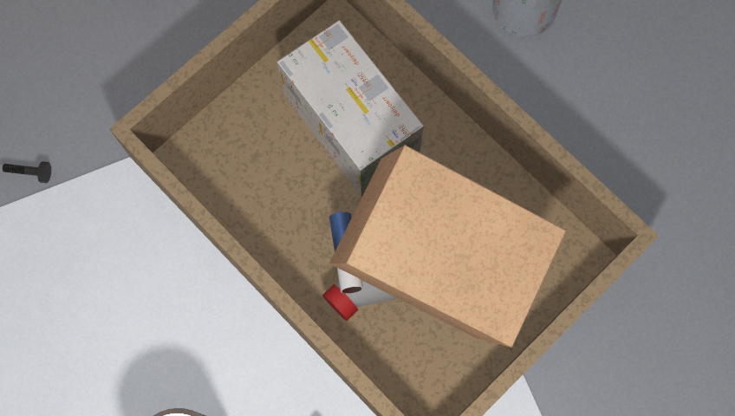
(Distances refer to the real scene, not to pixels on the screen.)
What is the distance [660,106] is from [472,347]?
11.29 inches

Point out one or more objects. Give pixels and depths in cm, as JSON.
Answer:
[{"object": "box", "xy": [448, 246], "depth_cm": 71.2}]

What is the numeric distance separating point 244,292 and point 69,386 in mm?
168

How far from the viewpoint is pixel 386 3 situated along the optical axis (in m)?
0.856

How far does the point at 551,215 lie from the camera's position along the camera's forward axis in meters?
0.874

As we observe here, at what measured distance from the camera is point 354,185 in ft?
2.867

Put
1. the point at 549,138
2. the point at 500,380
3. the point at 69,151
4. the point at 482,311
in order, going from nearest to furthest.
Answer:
the point at 482,311
the point at 500,380
the point at 549,138
the point at 69,151

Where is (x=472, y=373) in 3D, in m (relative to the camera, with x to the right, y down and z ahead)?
(0.090, 0.141, 0.838)

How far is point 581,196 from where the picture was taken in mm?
829

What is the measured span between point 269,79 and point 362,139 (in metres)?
0.147

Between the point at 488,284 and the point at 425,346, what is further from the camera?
the point at 425,346

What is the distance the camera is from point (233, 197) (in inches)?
34.64

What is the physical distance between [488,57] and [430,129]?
0.092m

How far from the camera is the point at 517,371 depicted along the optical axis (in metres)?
0.767

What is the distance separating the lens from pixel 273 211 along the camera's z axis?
0.876 metres

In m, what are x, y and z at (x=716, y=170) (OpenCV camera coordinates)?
(0.316, -0.034, 0.890)

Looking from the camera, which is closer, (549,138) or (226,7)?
(549,138)

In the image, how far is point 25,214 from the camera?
87.9 cm
